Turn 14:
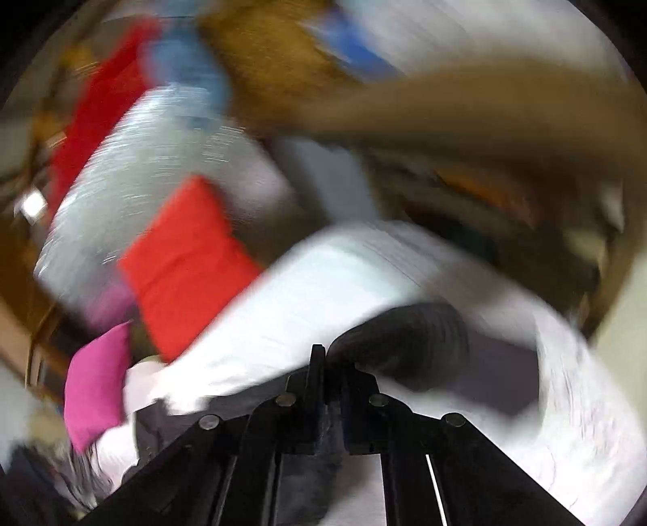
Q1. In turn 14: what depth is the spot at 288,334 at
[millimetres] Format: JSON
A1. {"estimate_mm": 375}

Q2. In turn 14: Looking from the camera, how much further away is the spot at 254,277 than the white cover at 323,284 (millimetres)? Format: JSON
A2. {"estimate_mm": 174}

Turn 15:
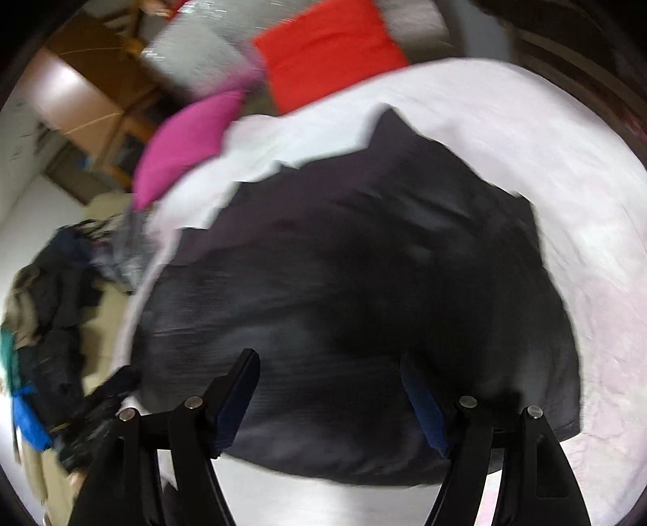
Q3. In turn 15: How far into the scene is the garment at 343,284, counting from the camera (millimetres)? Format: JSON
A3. {"estimate_mm": 154}

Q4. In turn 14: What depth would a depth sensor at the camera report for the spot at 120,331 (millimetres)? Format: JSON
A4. {"estimate_mm": 577}

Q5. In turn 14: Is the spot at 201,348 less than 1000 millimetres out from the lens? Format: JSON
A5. {"estimate": true}

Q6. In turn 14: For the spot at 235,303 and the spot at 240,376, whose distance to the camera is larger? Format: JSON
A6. {"estimate": "spot at 235,303"}

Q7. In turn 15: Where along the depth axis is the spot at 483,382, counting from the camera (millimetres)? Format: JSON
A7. {"estimate_mm": 91}

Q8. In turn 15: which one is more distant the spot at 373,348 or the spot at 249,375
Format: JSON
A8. {"estimate": "spot at 373,348"}

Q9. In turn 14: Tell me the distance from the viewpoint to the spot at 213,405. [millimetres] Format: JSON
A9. {"estimate_mm": 319}

